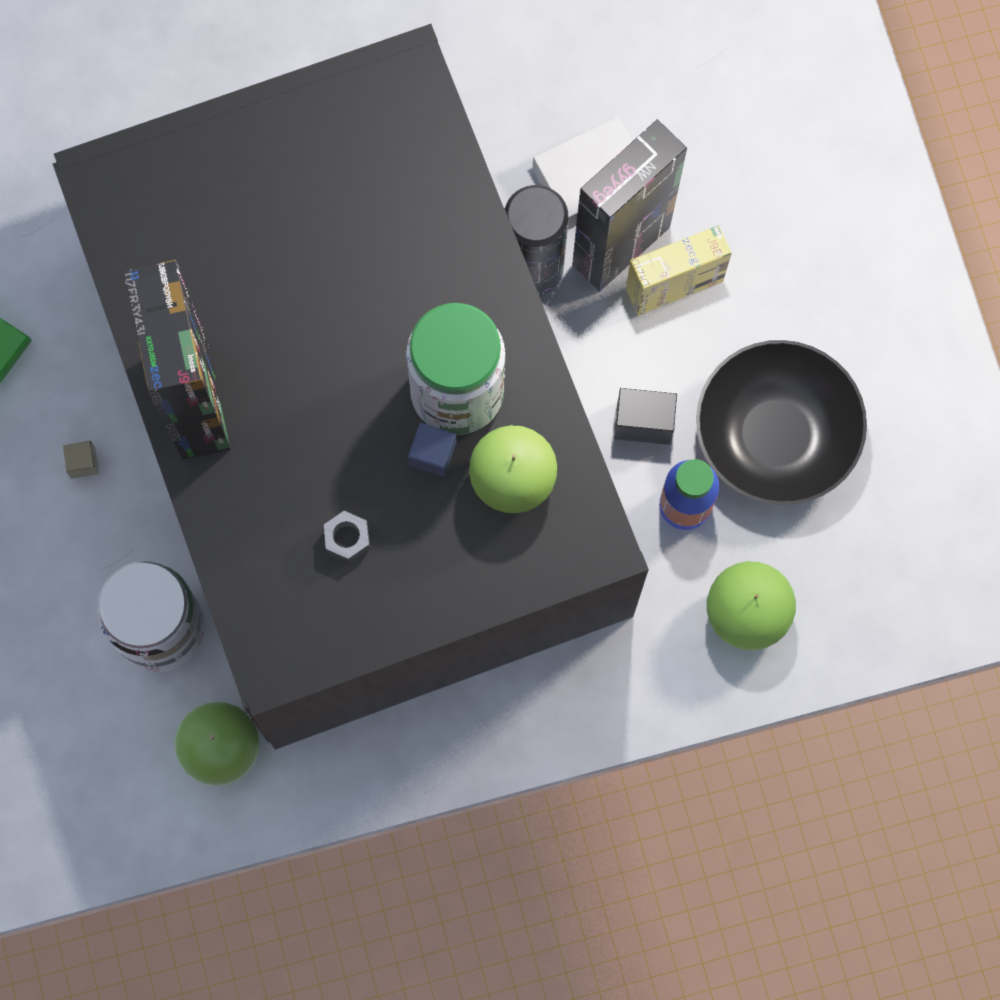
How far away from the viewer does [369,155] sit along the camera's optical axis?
1.86m

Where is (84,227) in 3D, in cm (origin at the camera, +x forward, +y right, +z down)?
(185.0, -32.5, -21.3)

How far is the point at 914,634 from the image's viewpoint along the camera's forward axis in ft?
6.48

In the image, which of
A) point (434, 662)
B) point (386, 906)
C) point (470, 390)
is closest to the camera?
point (470, 390)

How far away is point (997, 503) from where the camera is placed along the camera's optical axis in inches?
78.75

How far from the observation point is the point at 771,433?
201.0 centimetres

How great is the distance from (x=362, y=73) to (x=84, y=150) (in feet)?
0.75

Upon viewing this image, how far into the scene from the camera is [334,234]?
184.9 centimetres

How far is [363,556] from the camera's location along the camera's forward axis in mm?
1789

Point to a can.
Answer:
(540, 232)

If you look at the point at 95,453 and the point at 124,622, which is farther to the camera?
the point at 95,453

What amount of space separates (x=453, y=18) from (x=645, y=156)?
31.7 cm

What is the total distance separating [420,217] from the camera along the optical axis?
72.96 inches

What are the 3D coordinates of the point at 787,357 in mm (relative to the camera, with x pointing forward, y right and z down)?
(2003, 244, -121)

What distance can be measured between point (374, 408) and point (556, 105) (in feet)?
1.35

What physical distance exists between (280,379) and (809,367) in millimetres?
469

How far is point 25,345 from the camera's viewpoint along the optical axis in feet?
6.63

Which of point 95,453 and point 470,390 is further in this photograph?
point 95,453
